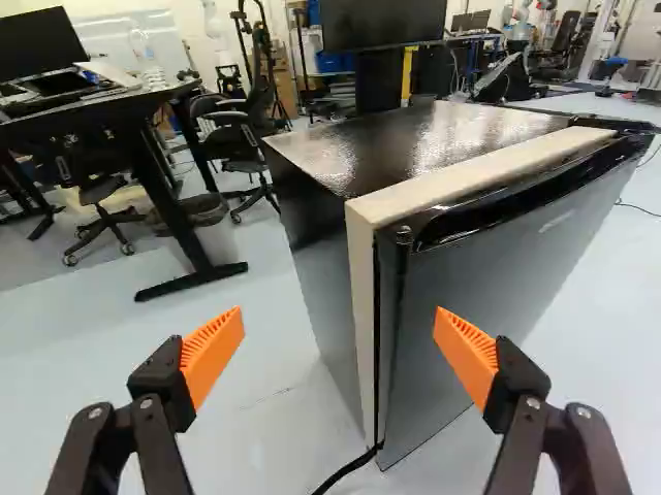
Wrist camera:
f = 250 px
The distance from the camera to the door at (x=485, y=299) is 32 centimeters.
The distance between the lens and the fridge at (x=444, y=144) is 34 centimeters.
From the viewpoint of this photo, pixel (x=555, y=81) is 530 centimeters away.
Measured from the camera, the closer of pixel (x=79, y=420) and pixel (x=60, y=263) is pixel (x=79, y=420).
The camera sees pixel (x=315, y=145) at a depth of 39 centimeters.
